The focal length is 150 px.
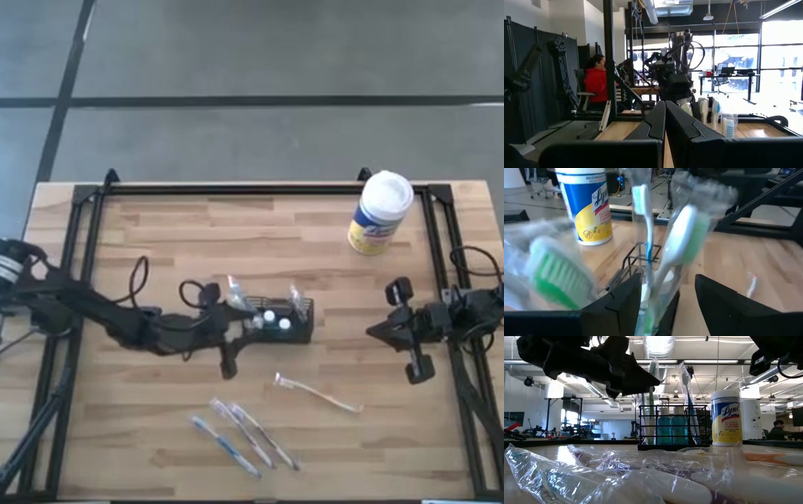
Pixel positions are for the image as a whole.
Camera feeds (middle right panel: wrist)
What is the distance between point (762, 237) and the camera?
0.52 meters

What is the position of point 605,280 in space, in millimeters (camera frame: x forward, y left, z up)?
(307, 100, -55)

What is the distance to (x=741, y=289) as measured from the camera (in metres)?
0.30

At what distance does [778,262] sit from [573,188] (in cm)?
53.2

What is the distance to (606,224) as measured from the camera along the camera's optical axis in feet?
1.32

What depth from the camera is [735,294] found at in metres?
0.07

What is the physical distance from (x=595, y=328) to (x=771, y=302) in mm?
341

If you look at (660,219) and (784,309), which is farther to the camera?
(660,219)

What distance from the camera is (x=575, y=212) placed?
0.36 m

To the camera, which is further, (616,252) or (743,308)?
(616,252)

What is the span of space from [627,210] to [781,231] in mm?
542

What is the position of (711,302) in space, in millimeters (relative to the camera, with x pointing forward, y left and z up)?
(81, -31, -26)

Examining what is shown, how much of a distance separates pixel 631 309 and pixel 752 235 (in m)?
0.56

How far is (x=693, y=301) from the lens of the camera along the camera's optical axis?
0.27 m

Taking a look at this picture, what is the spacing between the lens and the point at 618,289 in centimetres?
7.9

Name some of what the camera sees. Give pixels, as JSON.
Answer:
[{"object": "wrapped toothbrush", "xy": [676, 247]}]

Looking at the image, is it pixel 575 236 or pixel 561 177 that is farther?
pixel 575 236

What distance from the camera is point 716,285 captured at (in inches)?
3.38
